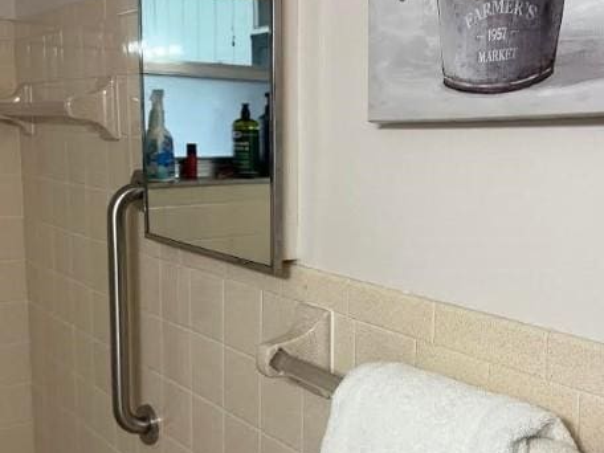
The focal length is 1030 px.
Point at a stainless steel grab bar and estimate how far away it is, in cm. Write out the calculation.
Location: (118, 321)
Edge pixels: (115, 194), (131, 432)
Span in pixels = √((131 - 115)² + (432 - 194)²) = 239 px
Physical span ≈ 45.5 cm
Distance from the camera = focal length · physical span / span in pixels = 1030 · 45.5 / 239 = 196.1 cm
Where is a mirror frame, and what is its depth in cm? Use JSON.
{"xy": [273, 57], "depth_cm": 155.5}
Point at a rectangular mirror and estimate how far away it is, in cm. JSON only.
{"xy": [216, 57], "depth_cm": 170.0}
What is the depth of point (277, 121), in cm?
156.8
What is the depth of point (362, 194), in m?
1.48
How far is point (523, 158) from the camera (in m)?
1.26
